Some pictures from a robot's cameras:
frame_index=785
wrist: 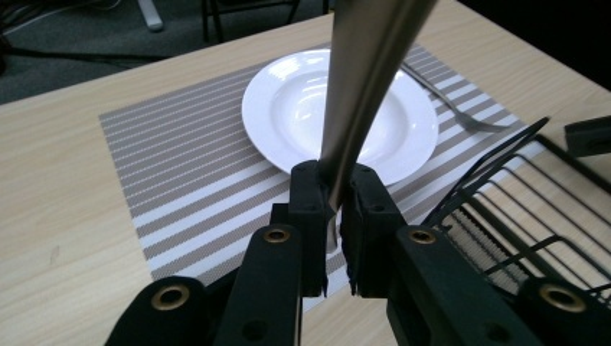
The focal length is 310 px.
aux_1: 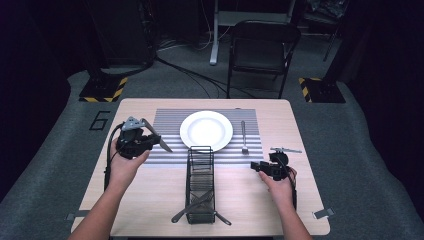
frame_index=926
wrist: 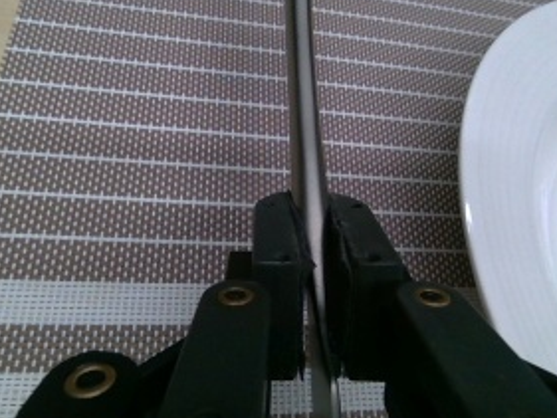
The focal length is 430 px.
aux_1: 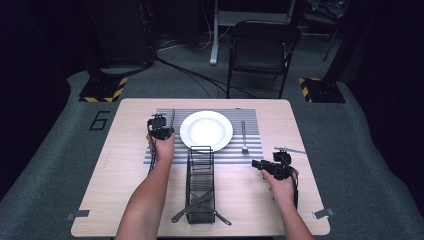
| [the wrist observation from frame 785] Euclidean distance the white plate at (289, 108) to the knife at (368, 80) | 310 mm |
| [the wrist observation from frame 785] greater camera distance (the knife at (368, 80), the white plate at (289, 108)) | The white plate |
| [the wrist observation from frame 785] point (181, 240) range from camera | 277 mm |
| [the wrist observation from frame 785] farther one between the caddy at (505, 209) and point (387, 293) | The caddy at (505, 209) |
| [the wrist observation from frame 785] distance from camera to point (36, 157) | 318 mm |
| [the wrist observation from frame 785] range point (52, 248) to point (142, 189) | 84 mm |
